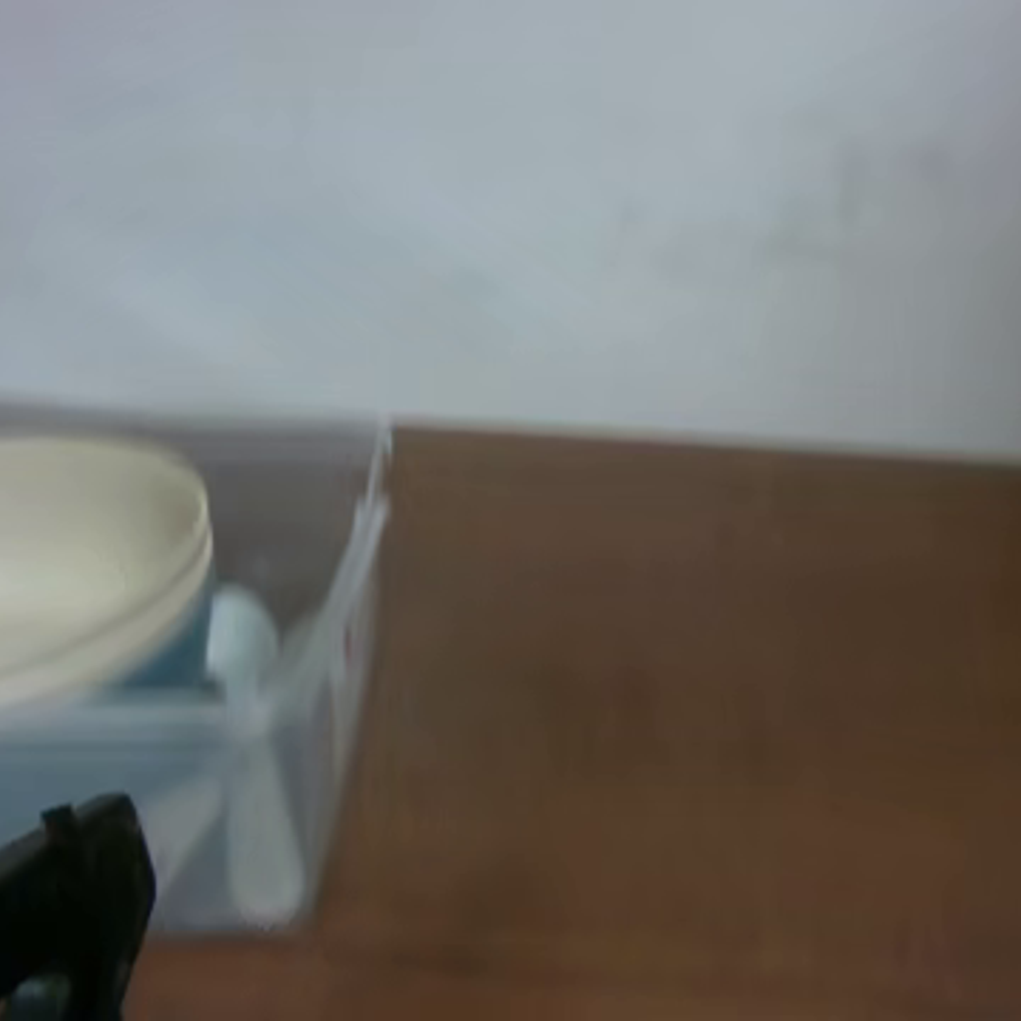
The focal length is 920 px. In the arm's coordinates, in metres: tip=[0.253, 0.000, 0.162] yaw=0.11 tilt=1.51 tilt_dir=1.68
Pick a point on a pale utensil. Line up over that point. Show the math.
Pale utensil: at (259, 755)
Spot straight below the gripper: below the image
Gap right in the image ≈ -0.081 m
Gap up in the image ≈ 0.111 m
Image right, in the arm's axes = (cos(yaw), sin(yaw)) = (cos(0.11), sin(0.11)) = (0.994, 0.110)
Image up, in the arm's axes = (-sin(yaw), cos(yaw)) = (-0.110, 0.994)
Move = gap right × image right + gap up × image up = -0.081 × (0.994, 0.110) + 0.111 × (-0.110, 0.994) = (-0.093, 0.101) m
New position = tip + move = (0.253, 0.000) + (-0.093, 0.101) = (0.160, 0.101) m
Length of the move = √((-0.093)² + 0.101²) = 0.137 m
Lined up before moving (within 0.02 m)? 0.137 ≥ 0.02, so no
